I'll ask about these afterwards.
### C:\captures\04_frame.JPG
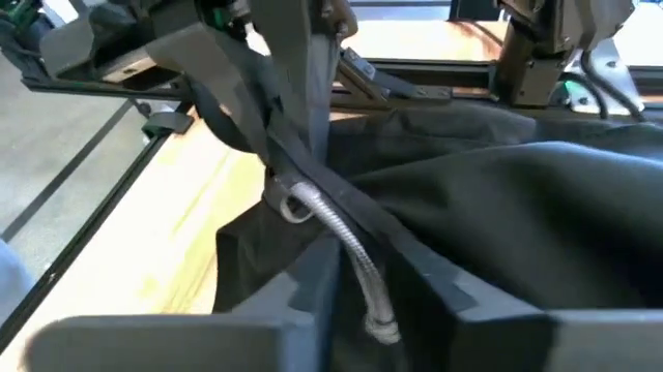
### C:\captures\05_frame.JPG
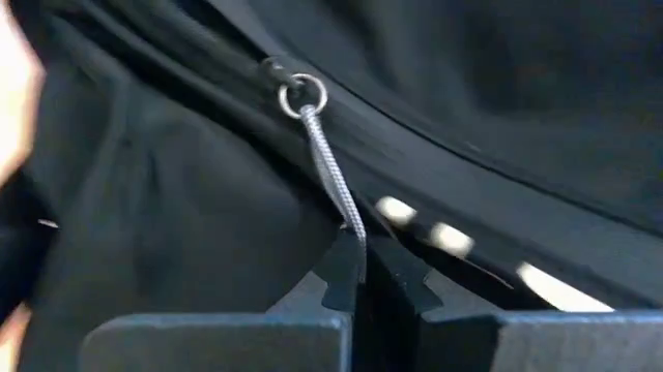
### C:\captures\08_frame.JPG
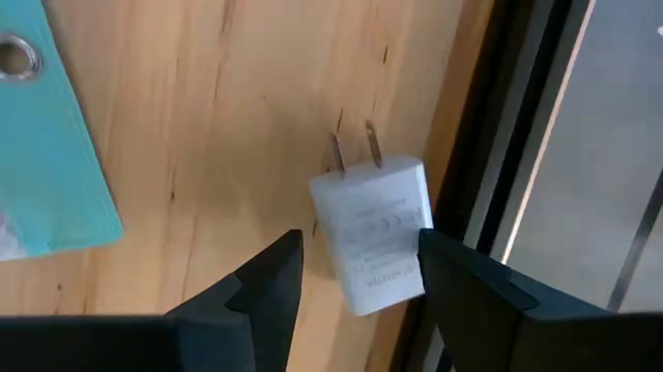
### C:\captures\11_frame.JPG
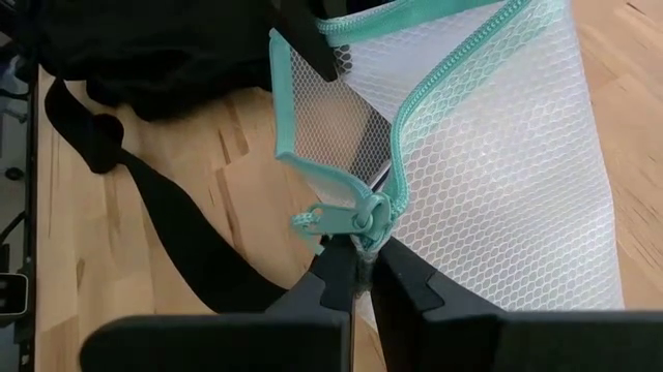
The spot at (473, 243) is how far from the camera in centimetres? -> Around 13.5 cm
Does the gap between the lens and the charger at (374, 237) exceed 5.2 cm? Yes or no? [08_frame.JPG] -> Yes
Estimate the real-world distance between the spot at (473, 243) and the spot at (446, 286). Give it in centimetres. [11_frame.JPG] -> Around 7.5 cm
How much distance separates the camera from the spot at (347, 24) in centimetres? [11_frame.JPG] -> Around 14.1 cm
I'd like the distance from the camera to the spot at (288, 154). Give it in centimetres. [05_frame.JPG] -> Around 13.6 cm
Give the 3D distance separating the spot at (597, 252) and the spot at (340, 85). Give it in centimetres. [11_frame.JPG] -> Around 14.7 cm
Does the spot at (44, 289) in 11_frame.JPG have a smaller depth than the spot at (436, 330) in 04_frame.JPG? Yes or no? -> No
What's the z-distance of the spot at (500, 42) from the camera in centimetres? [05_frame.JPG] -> Around 14.1 cm
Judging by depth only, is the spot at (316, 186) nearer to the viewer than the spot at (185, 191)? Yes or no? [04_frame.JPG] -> Yes
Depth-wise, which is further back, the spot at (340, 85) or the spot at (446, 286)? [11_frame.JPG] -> The spot at (340, 85)
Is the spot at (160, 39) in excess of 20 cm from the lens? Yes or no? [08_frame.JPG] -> No
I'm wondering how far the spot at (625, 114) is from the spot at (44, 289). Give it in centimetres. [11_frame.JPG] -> Around 55.2 cm
